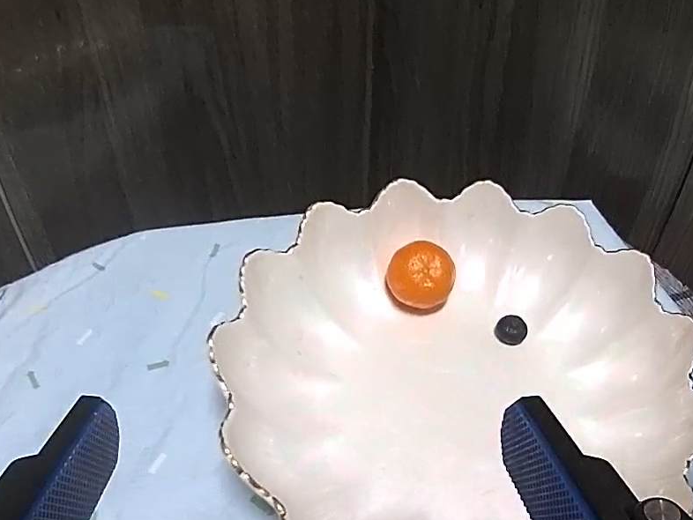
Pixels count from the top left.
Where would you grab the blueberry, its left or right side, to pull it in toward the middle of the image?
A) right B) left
B
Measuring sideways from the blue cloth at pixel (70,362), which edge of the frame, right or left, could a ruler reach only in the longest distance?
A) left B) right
B
